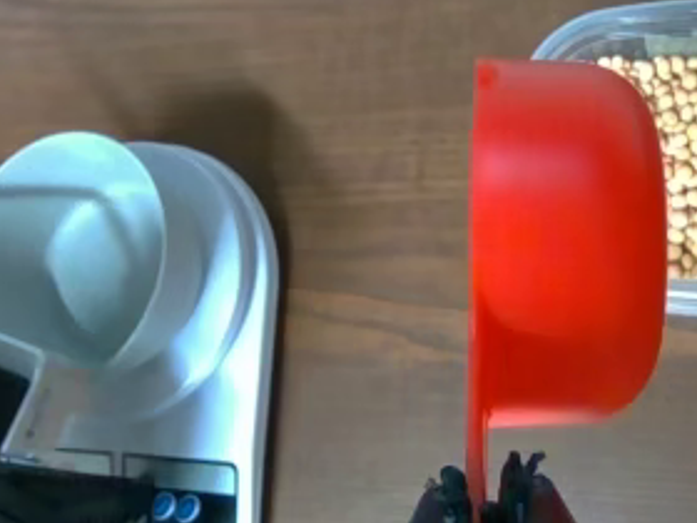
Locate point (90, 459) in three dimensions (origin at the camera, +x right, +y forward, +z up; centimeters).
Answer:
(-12.9, 43.5, -10.1)

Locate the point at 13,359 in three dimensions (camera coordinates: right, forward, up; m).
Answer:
(-0.127, 0.333, -0.038)

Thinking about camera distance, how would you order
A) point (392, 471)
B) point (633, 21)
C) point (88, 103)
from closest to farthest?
point (633, 21)
point (392, 471)
point (88, 103)

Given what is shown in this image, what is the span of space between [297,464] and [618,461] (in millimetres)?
157

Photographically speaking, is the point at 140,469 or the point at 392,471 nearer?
the point at 392,471

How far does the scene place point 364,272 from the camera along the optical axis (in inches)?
16.19

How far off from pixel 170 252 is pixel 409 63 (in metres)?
0.16

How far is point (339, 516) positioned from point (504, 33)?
0.829 feet

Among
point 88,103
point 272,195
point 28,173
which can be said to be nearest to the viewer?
point 28,173

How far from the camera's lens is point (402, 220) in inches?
16.06

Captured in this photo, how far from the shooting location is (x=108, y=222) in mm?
432

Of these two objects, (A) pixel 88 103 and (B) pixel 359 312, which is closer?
(B) pixel 359 312

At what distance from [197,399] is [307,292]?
7.5cm

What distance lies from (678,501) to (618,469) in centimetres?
2.8

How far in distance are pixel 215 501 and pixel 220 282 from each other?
0.11 metres

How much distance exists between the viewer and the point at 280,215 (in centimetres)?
43.8

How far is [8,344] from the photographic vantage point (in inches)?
13.15

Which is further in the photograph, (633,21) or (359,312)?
(359,312)

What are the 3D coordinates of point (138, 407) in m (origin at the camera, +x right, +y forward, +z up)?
(-0.101, 0.417, -0.072)

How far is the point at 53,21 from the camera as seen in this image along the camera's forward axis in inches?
21.06

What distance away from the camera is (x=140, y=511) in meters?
0.41

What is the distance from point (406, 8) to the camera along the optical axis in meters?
0.43

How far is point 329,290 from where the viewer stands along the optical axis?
0.42 metres
